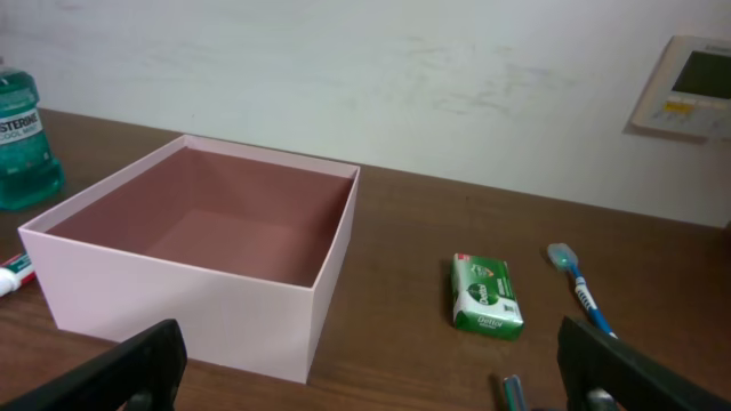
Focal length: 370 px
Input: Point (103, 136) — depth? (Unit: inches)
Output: around 22.8 inches
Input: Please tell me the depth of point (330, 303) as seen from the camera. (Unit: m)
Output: around 0.337 meters
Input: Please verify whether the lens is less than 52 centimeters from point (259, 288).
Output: yes
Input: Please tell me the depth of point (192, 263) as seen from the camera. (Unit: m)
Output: around 0.357 meters
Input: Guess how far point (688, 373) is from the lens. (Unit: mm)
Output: around 324 millimeters
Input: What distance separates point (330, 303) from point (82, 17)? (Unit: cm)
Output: around 60.1 centimeters
